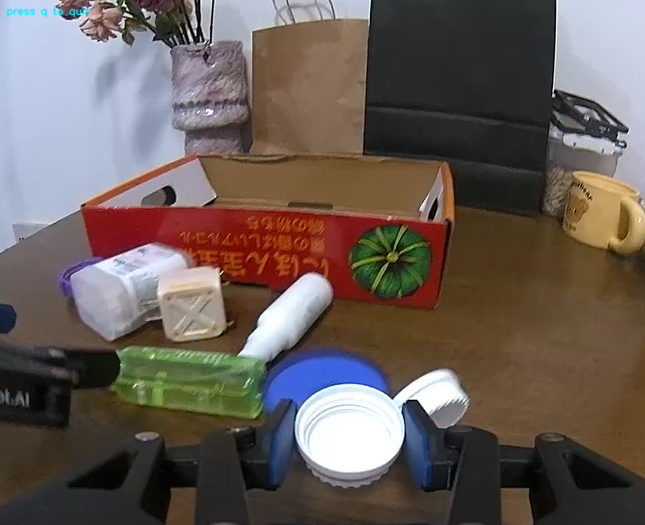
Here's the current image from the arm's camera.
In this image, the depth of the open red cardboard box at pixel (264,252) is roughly 0.327m.
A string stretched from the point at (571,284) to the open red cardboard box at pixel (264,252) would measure 0.283m.
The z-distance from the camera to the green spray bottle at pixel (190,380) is 0.209m.
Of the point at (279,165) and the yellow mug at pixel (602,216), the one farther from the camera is the point at (279,165).
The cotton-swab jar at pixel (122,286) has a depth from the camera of 0.271m.
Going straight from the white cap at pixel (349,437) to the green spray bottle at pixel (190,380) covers 0.112m.
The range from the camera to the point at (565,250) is 0.431m.
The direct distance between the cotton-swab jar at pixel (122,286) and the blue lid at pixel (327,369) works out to 0.155m.
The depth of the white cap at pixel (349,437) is 0.130m.
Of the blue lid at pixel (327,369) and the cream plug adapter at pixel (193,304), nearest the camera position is the blue lid.
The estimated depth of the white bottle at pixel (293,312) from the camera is 0.268m.
